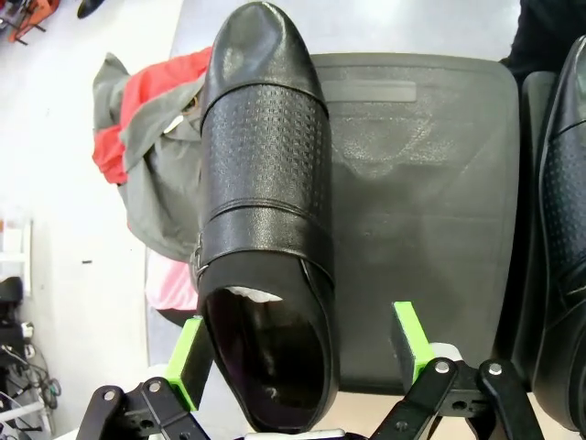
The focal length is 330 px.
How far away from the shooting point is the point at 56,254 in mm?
1628

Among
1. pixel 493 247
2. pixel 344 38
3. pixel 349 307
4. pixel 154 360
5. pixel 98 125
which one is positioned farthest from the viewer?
pixel 154 360

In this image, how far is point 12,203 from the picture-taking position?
5.874ft

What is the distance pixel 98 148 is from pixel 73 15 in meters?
2.311

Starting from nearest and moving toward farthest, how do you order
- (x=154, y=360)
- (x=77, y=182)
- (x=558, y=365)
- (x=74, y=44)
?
(x=558, y=365), (x=154, y=360), (x=77, y=182), (x=74, y=44)

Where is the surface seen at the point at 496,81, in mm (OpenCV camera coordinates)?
(135, -97, 179)

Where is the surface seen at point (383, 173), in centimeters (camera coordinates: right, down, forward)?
(5.9, -3.5, 21.5)

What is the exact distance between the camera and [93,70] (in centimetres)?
164.2

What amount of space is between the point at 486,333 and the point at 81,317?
6.358 feet

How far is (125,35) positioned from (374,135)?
2.070m

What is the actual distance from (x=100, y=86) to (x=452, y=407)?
0.778 meters

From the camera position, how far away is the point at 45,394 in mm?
1600

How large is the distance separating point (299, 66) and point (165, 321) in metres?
1.396

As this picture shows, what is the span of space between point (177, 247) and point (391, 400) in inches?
15.08

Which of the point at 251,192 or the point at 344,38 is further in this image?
the point at 344,38

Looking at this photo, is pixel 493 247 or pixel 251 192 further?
pixel 493 247

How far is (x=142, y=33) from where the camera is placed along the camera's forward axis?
1559mm

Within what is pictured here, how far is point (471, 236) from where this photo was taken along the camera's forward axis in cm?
20.7

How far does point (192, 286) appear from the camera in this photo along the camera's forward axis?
81.9cm

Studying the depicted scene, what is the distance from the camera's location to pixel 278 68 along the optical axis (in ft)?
0.586

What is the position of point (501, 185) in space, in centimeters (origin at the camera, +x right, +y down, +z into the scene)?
(13.9, -2.7, 19.3)

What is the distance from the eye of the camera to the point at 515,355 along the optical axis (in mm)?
204

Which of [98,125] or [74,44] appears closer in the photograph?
[98,125]
